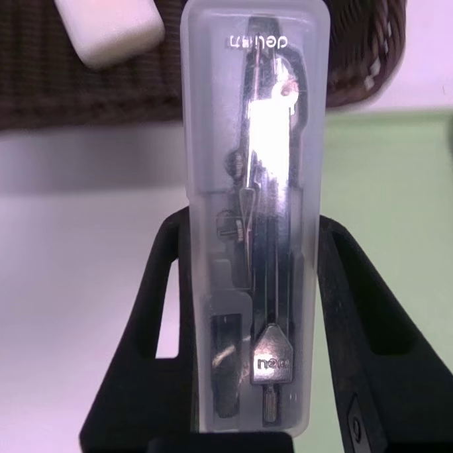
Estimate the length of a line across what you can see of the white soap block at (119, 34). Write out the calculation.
Actual size: about 6.3 cm
Edge pixels: (67, 34), (164, 34)
Size in the image = 164 - 67 = 97 px
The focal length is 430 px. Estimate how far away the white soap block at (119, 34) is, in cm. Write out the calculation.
Depth = focal length * actual size / size in the image = 430 * 6.3 / 97 = 27.9 cm
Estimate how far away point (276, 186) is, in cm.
13.7
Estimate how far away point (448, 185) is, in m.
0.28
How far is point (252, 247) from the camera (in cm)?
13.9
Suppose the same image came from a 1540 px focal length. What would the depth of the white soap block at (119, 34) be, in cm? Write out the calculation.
Depth = focal length * actual size / size in the image = 1540 * 6.3 / 97 = 100.0 cm
